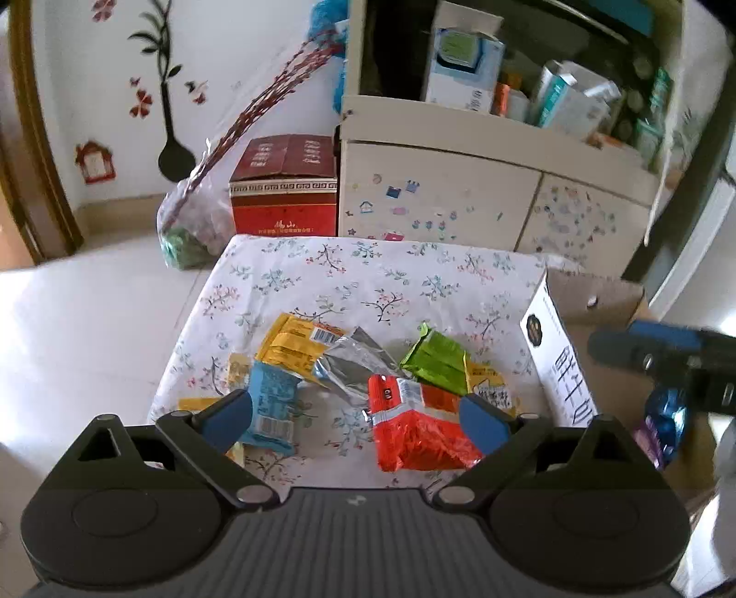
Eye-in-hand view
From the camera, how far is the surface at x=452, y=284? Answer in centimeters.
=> 42.7 cm.
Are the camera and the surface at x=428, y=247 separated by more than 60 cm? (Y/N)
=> N.
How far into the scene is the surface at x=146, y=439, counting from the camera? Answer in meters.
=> 0.079 m.
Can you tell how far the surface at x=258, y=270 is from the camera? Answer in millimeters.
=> 425 mm.
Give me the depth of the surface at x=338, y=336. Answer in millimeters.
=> 345 mm.
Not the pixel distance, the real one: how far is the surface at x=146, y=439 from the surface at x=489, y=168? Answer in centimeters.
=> 45.6 cm.
